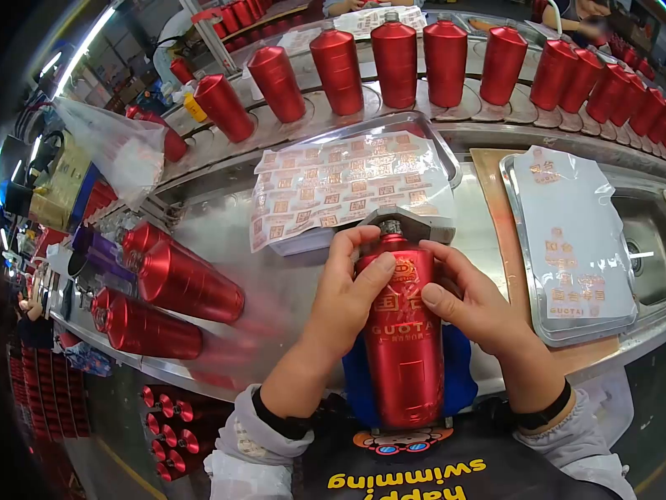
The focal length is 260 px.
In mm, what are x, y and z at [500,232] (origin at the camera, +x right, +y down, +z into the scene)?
(259, -31, 339)

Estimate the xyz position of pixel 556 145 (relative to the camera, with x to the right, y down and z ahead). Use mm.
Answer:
(464, -237, 357)

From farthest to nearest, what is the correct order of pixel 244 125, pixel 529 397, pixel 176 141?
pixel 176 141 > pixel 244 125 > pixel 529 397

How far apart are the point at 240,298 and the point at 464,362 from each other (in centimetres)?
34.5

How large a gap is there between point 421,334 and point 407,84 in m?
0.46

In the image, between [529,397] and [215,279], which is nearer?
[529,397]

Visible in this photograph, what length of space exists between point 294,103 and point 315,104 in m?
0.07

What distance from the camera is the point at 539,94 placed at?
364mm

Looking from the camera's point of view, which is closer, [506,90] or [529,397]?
[529,397]

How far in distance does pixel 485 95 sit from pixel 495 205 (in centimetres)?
27.9

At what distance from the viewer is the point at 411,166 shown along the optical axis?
37.3 centimetres

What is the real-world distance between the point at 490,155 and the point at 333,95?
0.34 metres

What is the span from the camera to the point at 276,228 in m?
0.37

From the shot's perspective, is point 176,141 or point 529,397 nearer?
point 529,397

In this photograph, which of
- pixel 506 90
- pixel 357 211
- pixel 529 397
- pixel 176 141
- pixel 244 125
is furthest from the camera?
pixel 176 141

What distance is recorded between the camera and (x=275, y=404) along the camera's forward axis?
8.68 inches

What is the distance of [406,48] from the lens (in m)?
0.34

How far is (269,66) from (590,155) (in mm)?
734

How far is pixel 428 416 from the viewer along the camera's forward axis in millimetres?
199

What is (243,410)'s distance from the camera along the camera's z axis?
0.750 ft

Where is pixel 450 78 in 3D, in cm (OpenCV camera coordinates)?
(21.6, -34.7, 38.6)

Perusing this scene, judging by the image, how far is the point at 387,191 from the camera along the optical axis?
35.2 centimetres

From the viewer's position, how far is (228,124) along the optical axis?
49.8 cm
